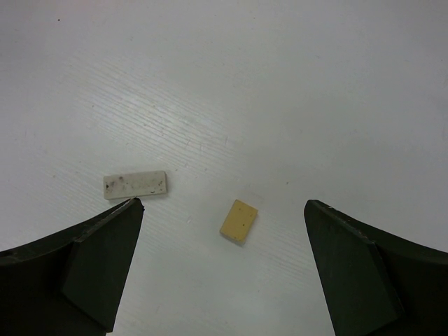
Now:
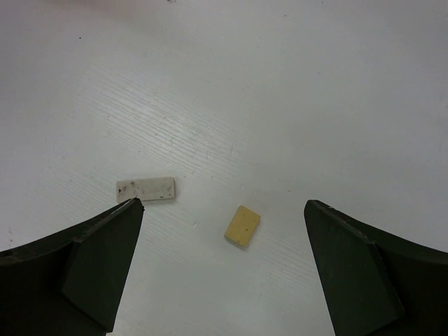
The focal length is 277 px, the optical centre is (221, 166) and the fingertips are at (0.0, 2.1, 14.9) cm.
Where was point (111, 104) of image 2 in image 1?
[96, 93]
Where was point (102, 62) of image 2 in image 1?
[84, 47]
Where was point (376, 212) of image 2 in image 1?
[375, 203]
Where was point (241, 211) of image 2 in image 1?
[237, 206]
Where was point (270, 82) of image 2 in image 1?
[266, 66]
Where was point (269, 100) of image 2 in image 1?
[265, 86]
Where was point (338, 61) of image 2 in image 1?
[337, 43]
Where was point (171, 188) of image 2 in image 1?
[163, 183]
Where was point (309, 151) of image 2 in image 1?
[307, 140]
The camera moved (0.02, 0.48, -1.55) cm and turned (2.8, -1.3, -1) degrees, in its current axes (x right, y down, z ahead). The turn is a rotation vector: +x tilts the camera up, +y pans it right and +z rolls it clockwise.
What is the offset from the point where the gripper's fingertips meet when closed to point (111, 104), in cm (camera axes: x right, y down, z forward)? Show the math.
Same point in image 1: (96, 93)
Lens distortion: small
Corrected for the turn = (96, 93) rotated by (-2.8, 1.3, 1) degrees = (106, 106)
Disparity in x = 106 - 111 = -5 px, too small to triangulate
Depth ≈ 28.8 cm
Right of the camera = (x - centre x) * depth / focal length = (111 - 221) * 28.8 / 277 = -11.4 cm
Down from the camera = (y - centre y) * depth / focal length = (104 - 166) * 28.8 / 277 = -6.4 cm
From the fingertips = (right, down, depth) - fingertips = (-11.4, -6.4, 28.8) - (0.0, 2.1, 14.9) = (-11.4, -8.5, 13.9) cm
Between the fingers? no
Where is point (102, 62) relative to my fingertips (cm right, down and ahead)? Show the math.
Same point in image 1: (84, 47)
Lens distortion: small
Corrected for the turn = (84, 47) rotated by (-2.8, 1.3, 1) degrees = (96, 62)
Disparity in x = 96 - 102 = -6 px, too small to triangulate
Depth ≈ 30.0 cm
Right of the camera ≈ -13.0 cm
Down from the camera ≈ -11.4 cm
From the fingertips = (right, down, depth) - fingertips = (-13.0, -11.4, 30.0) - (0.0, 2.1, 14.9) = (-13.0, -13.5, 15.1) cm
Between the fingers? no
